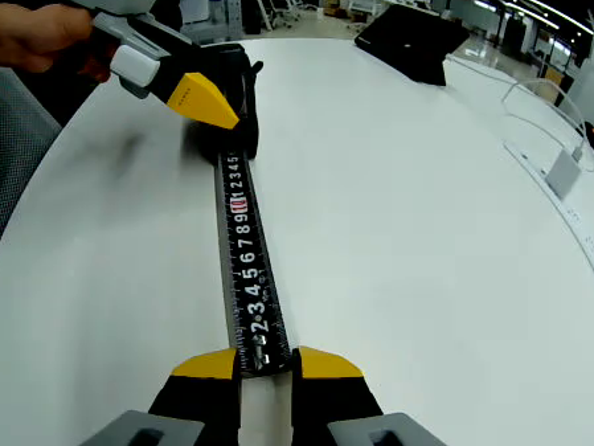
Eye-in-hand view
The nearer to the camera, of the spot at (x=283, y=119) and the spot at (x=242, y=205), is the spot at (x=242, y=205).
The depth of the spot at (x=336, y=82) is 351 millimeters.
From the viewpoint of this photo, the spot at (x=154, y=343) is 125 millimeters away.
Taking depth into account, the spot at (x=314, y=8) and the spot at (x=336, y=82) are 5151 millimeters apart.
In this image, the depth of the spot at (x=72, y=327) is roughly 119 millimeters.
